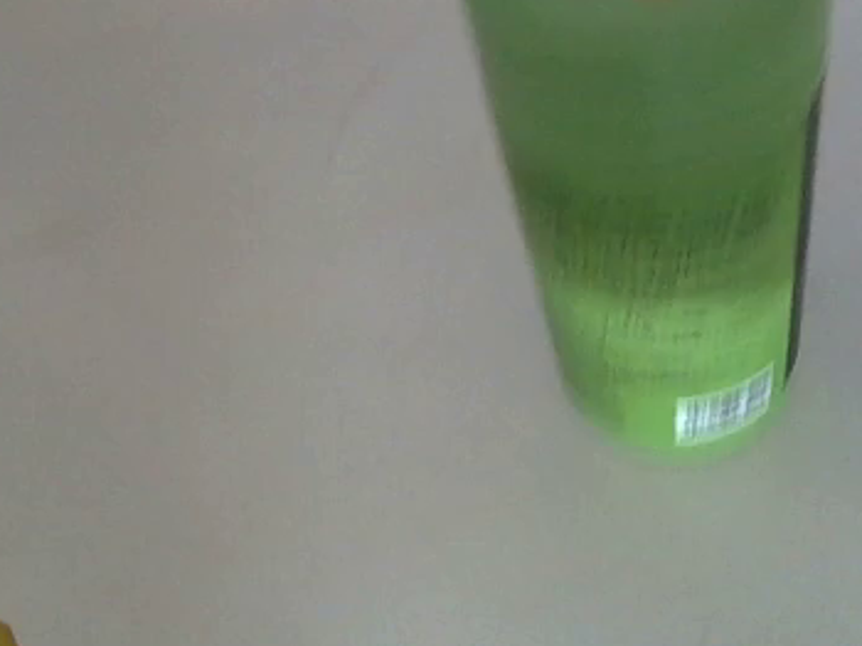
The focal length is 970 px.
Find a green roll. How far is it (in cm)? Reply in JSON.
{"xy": [668, 134], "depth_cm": 12.2}
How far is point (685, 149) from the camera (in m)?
0.124
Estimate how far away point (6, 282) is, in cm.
26.6
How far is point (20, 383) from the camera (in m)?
0.244
